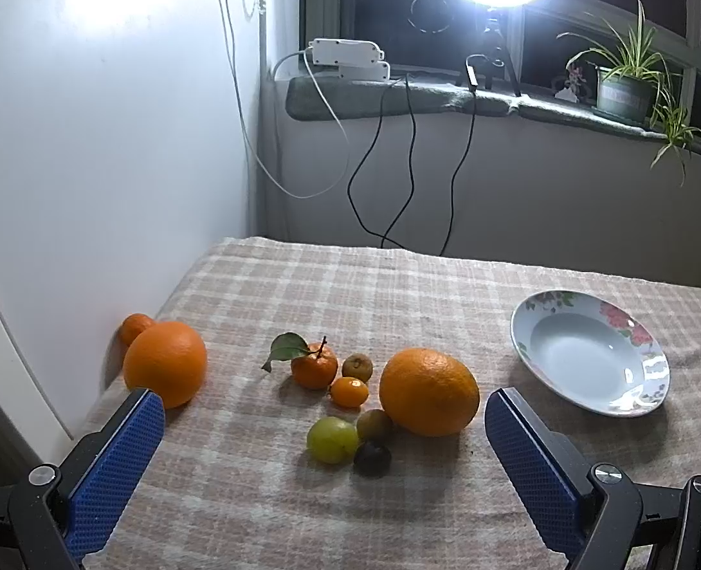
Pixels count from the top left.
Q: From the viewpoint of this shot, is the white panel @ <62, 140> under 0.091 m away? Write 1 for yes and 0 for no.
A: 0
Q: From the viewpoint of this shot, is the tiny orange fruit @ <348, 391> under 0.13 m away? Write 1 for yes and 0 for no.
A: 0
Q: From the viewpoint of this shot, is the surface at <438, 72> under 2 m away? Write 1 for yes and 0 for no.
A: 1
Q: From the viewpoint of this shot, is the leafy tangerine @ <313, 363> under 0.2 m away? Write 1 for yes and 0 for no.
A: 0
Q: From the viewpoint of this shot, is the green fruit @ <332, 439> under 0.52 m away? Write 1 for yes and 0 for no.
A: 1
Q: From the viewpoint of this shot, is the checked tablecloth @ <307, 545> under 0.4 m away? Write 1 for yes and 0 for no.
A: 1
